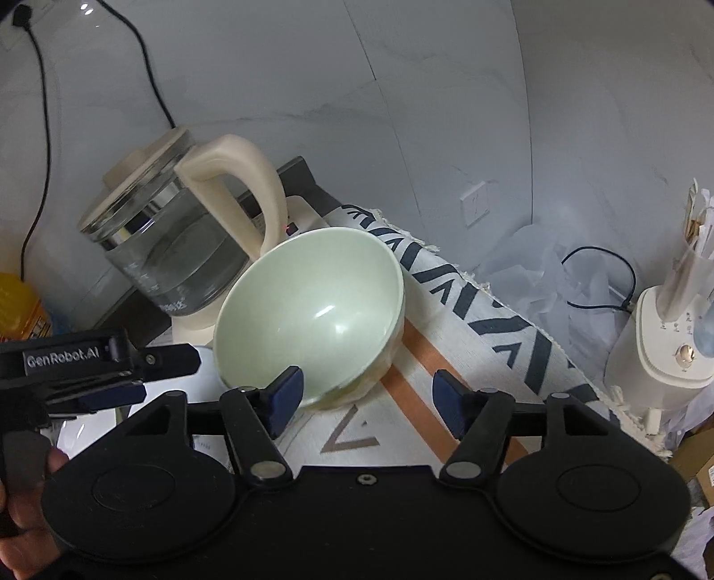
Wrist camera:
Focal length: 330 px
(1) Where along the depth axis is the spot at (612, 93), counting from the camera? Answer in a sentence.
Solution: From the lens, the spot at (612, 93) is about 17in away.
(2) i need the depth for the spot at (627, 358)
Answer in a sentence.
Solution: Seen from the camera, the spot at (627, 358) lies at a depth of 18in.
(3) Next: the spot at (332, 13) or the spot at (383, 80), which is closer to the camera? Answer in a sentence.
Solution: Comparing the spot at (332, 13) with the spot at (383, 80), the nearer to the camera is the spot at (332, 13).
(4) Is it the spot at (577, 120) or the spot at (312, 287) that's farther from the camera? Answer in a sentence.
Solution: Of the spot at (577, 120) and the spot at (312, 287), the more distant from the viewpoint is the spot at (577, 120).
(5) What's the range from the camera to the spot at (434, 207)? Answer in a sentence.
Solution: The distance between the lens and the spot at (434, 207) is 26in.
